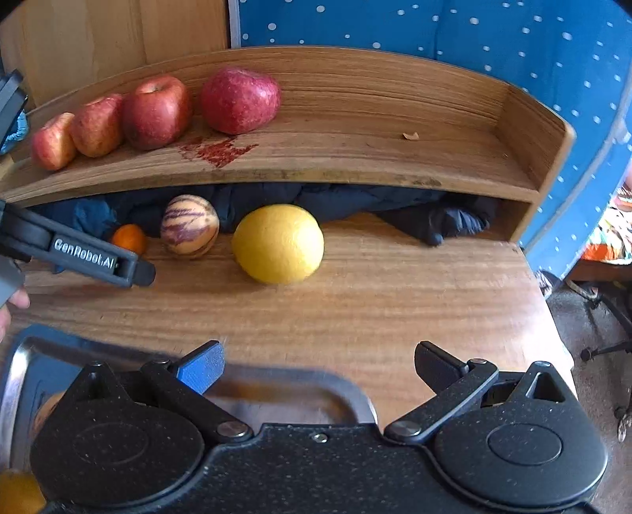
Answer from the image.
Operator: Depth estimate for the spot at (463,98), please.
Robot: About 0.236 m
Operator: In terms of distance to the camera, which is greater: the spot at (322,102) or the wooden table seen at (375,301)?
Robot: The spot at (322,102)
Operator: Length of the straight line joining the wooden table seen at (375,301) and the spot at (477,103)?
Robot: About 0.232 m
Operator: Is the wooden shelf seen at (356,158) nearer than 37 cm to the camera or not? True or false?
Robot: True
